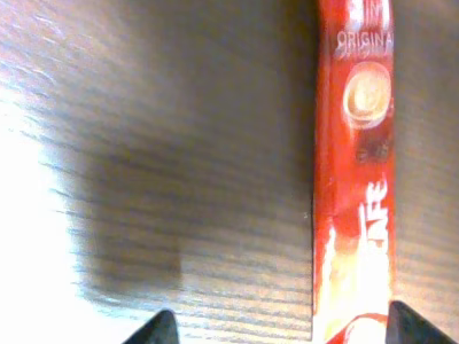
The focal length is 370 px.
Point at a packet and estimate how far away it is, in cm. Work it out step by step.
Pixel: (354, 133)
Edges: (315, 203), (394, 203)
Apparent span = 394 − 315 = 79 px
Physical span ≈ 2.3 cm
Depth = focal length × physical span / apparent span = 370 × 2.3 / 79 = 10.8 cm
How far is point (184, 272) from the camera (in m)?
0.111
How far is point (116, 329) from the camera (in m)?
0.107
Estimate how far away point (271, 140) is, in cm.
11.2
